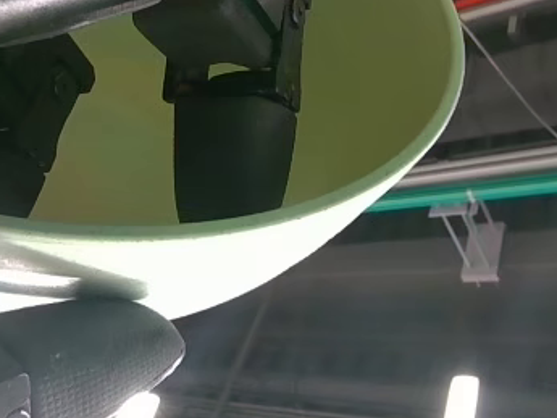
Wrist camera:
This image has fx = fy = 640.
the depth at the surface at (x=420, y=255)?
The surface at (x=420, y=255) sits 398.3 centimeters from the camera.

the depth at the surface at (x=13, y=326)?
The surface at (x=13, y=326) sits 9.4 centimeters from the camera.

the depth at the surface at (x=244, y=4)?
The surface at (x=244, y=4) sits 11.9 centimeters from the camera.

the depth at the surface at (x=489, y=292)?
The surface at (x=489, y=292) sits 368.5 centimeters from the camera.

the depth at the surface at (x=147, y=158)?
The surface at (x=147, y=158) sits 21.8 centimeters from the camera.

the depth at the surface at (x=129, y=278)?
The surface at (x=129, y=278) sits 10.7 centimeters from the camera.

